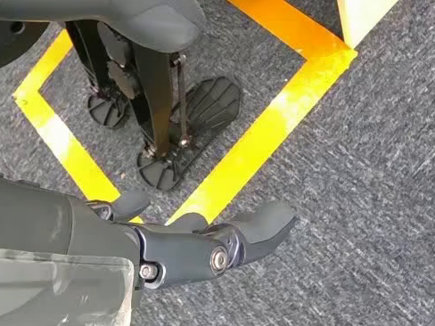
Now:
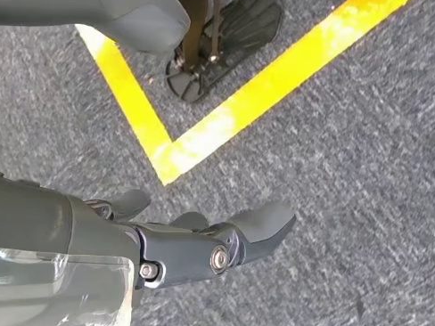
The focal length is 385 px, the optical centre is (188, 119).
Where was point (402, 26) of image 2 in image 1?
[351, 87]
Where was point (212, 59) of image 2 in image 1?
[183, 143]
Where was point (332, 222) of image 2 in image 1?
[334, 289]
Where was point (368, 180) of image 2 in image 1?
[358, 237]
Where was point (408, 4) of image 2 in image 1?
[351, 67]
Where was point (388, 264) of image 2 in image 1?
[402, 325]
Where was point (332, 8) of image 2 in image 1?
[285, 81]
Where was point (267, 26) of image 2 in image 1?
[230, 105]
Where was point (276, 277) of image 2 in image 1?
out of view
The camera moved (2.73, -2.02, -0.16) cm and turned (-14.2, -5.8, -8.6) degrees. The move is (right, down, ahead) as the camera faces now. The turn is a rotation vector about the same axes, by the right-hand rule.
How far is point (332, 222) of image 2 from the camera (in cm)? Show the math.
Match in image 1: (334, 289)
Lens distortion: small
With the camera's turn undone = (334, 289) rotated by (14.2, 5.8, 8.6) degrees = (347, 210)
Shift in x = 347 − 332 = 15 px
Pixels from centre = 347 − 188 = 159 px
Depth = (focal length × move right − pixels from centre × move ahead) ÷ shift = (385 × 2.73 − 159 × (-0.16)) ÷ 15 = (1051.05 − (-25.44)) ÷ 15 = 1076.49 ÷ 15 = 71.8 cm
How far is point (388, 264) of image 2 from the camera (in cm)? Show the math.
Match in image 1: (402, 325)
Lens distortion: small
With the camera's turn undone = (402, 325) rotated by (14.2, 5.8, 8.6) degrees = (404, 252)
Shift in x = 404 − 388 = 16 px
Pixels from centre = 404 − 188 = 216 px
Depth = (focal length × move right − pixels from centre × move ahead) ÷ shift = (385 × 2.73 − 216 × (-0.16)) ÷ 16 = (1051.05 − (-34.56)) ÷ 16 = 1085.61 ÷ 16 = 67.9 cm
